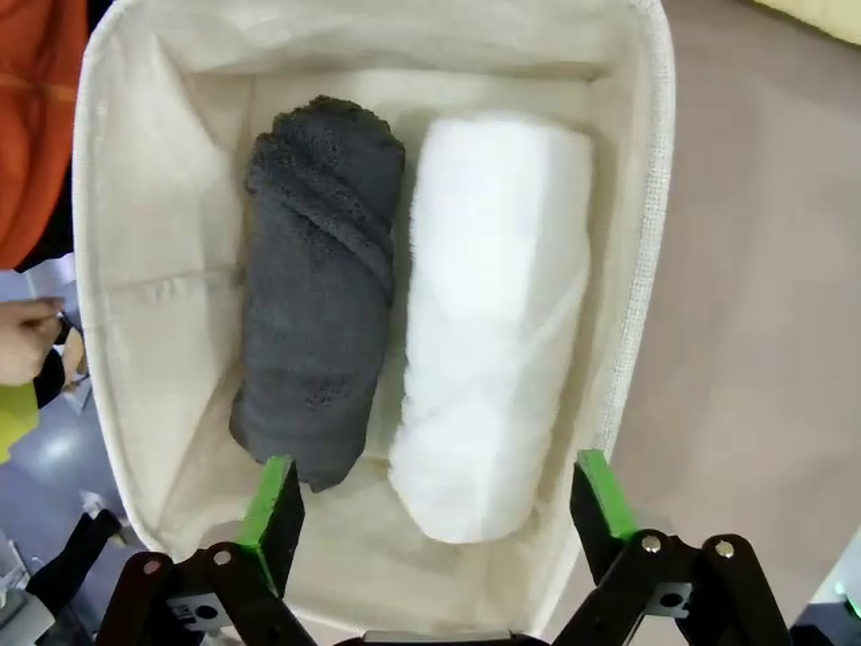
**Question:** Would the white towel at [501, 202] go between two walls 3 cm apart?
**Answer:** no

**Question:** please estimate depth for the yellow towel at [19, 411]
[centimeters] Digits only.
**Answer:** 96.4

**Question:** Along the viewing direction, how far away is the white towel at [501, 202]? [centimeters] Digits only.
**Answer:** 17.9

**Question:** how far between the yellow towel at [19, 411] and the dark grey towel at [327, 168]
[centimeters] Digits only.
**Answer:** 133.0

